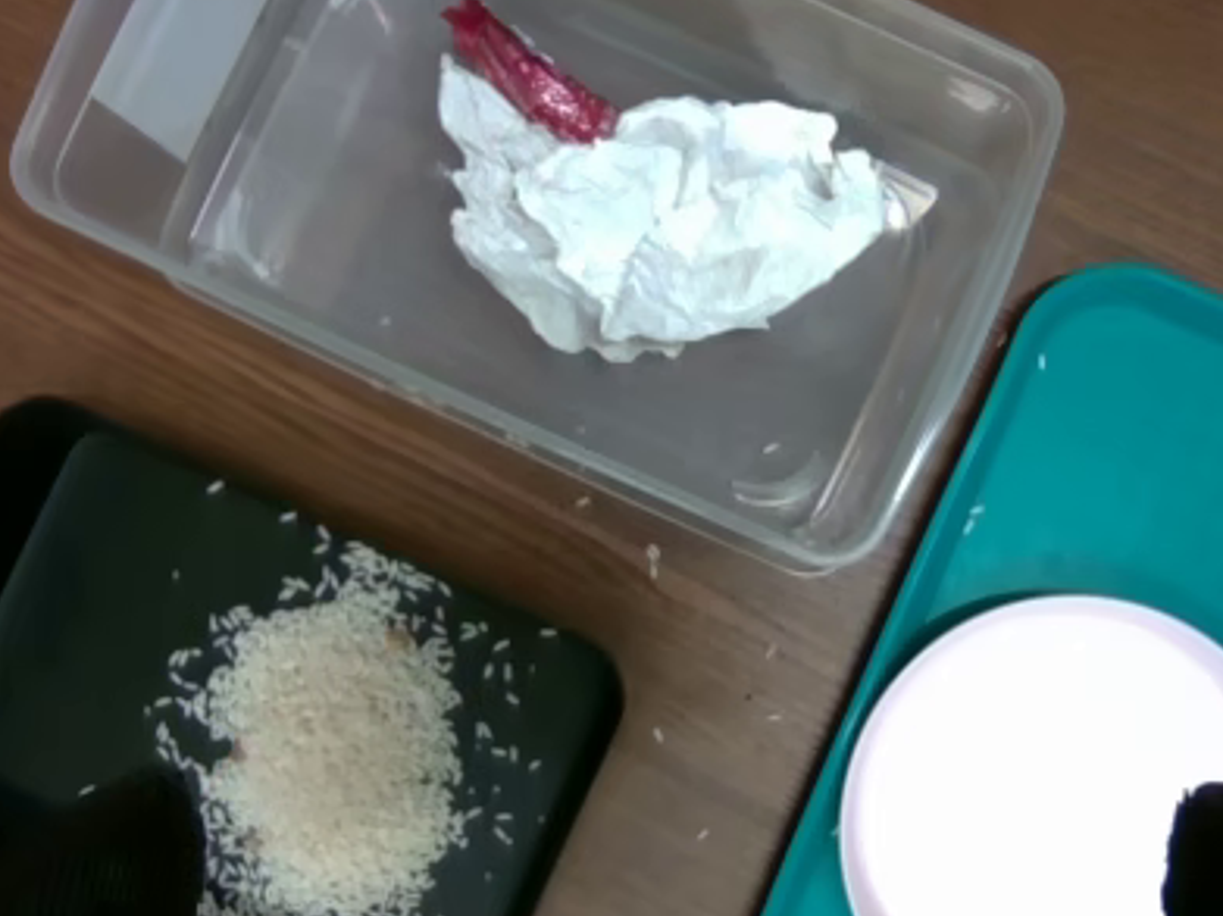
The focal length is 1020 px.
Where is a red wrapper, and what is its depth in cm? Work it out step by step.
Location: (548, 98)
Opposite edges: (444, 12), (601, 136)
Span in the image = √((601 − 444)² + (136 − 12)²) = 200 px
True span ≈ 8.0 cm
Distance from the camera = focal length × true span / span in the image = 1020 × 8.0 / 200 = 40.8 cm
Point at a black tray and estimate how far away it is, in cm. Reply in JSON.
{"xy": [98, 545], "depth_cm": 42.3}
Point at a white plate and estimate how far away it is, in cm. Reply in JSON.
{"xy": [1071, 711], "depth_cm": 41.6}
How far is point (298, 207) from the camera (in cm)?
43.3
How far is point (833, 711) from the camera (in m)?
0.423
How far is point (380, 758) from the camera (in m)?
0.416
